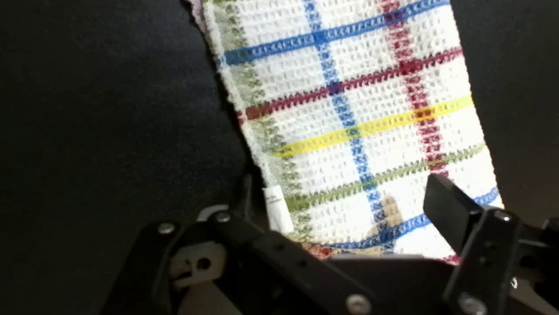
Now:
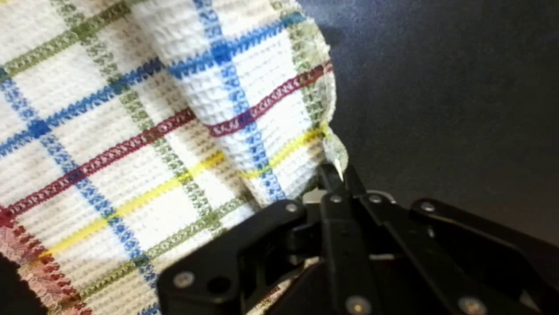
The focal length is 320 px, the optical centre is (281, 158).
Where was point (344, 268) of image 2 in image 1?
on the gripper
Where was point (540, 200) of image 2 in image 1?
out of view
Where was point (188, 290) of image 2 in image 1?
on the gripper
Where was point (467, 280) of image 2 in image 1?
on the gripper
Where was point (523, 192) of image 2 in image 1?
out of view
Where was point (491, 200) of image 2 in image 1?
out of view
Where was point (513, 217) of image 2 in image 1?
out of view
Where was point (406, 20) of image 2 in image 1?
out of view
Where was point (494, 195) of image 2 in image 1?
out of view
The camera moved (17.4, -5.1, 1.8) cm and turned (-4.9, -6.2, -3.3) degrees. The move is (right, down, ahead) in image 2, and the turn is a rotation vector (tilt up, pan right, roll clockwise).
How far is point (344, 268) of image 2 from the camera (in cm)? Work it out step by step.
Same point in image 1: it moves with the camera, so can't triangulate
Estimated depth: about 8.1 cm
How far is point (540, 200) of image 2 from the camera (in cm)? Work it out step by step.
Same point in image 1: out of view, so can't triangulate
Estimated depth: about 22.1 cm
